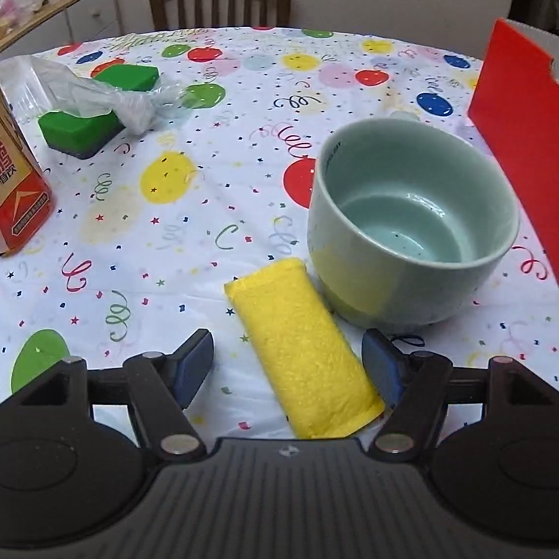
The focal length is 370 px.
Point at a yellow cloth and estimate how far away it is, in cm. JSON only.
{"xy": [322, 387], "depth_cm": 13.6}
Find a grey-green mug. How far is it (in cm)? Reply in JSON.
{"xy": [412, 215], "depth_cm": 19.2}
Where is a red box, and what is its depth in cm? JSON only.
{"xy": [546, 151], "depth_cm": 20.2}
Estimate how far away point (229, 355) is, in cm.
16.5
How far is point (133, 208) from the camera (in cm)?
22.7
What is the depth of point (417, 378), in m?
0.087
